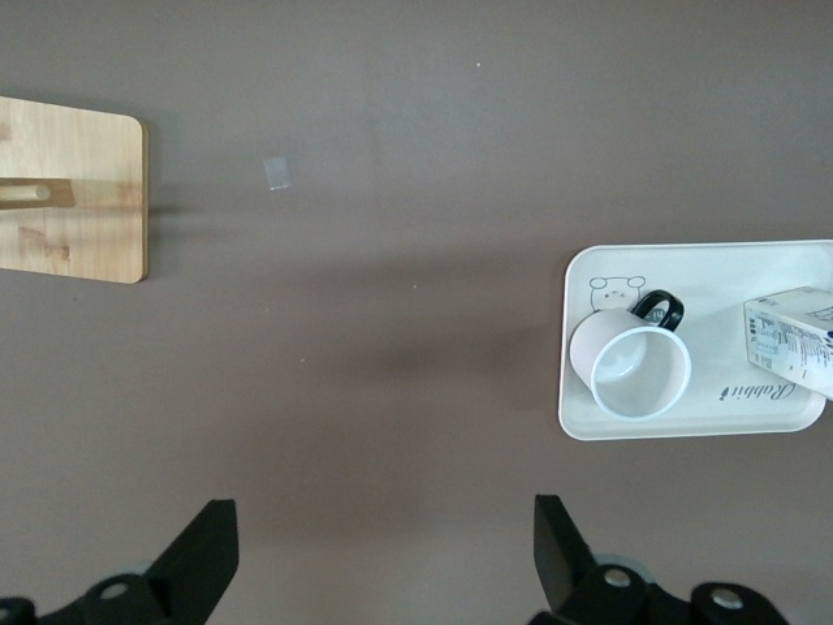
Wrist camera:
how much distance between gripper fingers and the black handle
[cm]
approx. 44.7 centimetres
